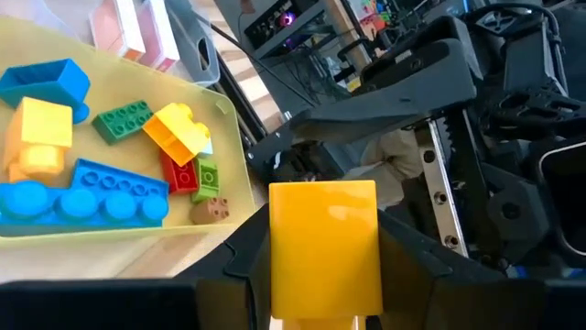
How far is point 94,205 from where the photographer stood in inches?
9.68

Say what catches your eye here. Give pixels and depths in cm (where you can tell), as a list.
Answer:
- blue long brick [109,187]
- yellow brick [324,243]: 8.5 cm

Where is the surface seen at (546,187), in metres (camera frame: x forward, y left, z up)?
(0.125, -0.107, -0.008)

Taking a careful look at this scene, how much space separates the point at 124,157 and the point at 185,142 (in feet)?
0.238

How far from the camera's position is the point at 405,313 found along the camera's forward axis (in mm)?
70

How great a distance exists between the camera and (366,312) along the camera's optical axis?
0.269 ft

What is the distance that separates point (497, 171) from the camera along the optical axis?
0.132 metres

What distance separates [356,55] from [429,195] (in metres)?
1.488

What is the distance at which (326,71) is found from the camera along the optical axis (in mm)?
2732

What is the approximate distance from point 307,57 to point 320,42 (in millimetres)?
164

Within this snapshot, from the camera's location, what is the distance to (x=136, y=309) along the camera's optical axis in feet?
0.115

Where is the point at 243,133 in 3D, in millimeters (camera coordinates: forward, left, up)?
(509, 89, 59)

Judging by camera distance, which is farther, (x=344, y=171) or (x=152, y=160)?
(x=344, y=171)

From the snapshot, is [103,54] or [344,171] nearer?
[103,54]

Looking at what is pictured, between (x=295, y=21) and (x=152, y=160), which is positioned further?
(x=295, y=21)

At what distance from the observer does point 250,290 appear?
0.061m

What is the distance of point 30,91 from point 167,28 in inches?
6.95

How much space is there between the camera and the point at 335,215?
3.41 inches
